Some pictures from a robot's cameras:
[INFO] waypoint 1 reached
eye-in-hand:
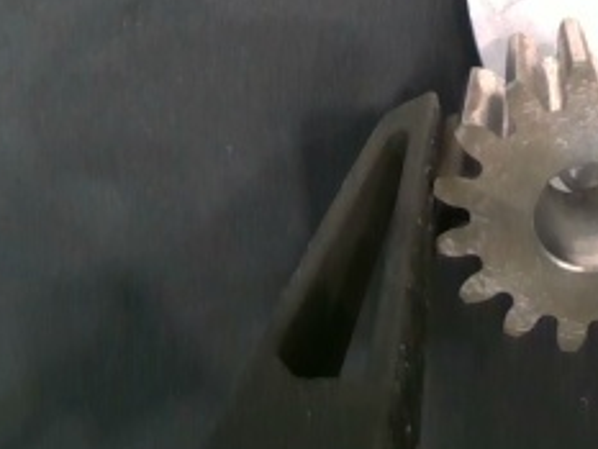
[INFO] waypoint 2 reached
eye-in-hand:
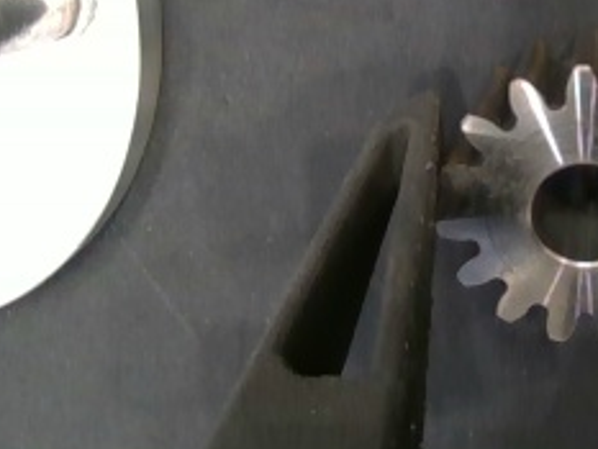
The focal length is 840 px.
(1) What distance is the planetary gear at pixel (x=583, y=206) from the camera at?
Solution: About 11.6 cm
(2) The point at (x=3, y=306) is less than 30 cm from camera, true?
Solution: Yes
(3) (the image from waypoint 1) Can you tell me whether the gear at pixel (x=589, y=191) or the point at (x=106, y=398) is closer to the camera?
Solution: The gear at pixel (x=589, y=191)
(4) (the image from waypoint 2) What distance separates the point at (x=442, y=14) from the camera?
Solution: About 12.8 cm
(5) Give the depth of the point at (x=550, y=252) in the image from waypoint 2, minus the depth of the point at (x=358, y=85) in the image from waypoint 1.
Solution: -5.2 cm
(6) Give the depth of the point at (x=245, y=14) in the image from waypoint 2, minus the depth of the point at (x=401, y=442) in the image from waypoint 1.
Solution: 6.1 cm
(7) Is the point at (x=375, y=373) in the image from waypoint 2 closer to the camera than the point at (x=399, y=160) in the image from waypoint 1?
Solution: Yes
